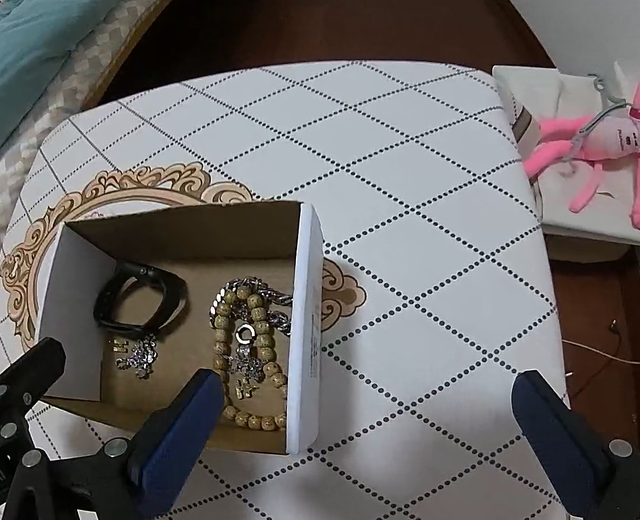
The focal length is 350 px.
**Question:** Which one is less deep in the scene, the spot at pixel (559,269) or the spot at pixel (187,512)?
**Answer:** spot at pixel (187,512)

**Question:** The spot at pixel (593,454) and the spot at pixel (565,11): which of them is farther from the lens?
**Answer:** spot at pixel (565,11)

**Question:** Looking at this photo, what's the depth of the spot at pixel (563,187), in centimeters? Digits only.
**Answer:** 51.2

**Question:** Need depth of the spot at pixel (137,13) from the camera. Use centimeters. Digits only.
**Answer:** 54.2

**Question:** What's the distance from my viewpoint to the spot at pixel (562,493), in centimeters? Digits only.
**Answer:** 5.8

